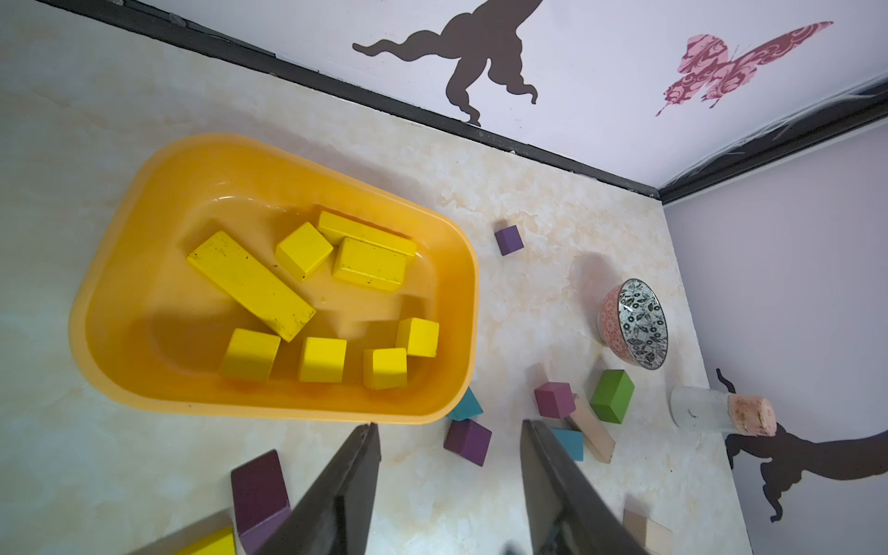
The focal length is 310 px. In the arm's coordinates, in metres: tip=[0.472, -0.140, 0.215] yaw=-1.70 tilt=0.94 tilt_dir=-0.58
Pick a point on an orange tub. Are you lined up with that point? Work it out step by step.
Orange tub: at (114, 230)
Where the gripper would land, going straight down: (344, 412)
Offset right in the image ~ -0.132 m
Offset up in the image ~ 0.090 m
Image right, in the arm's axes = (cos(yaw), sin(yaw)) = (cos(-1.70), sin(-1.70)) = (-0.129, -0.992)
Image up, in the arm's axes = (-sin(yaw), cos(yaw)) = (0.992, -0.129)
Move = offset right * image right + offset up * image up = -0.132 * (-0.129, -0.992) + 0.090 * (0.992, -0.129) = (0.106, 0.119) m
New position = tip + move = (0.472, -0.140) + (0.106, 0.119) = (0.578, -0.021) m
Length of the move = sqrt(0.106**2 + 0.119**2) = 0.159 m
Lined up (within 0.02 m)? 0.159 >= 0.02, so no
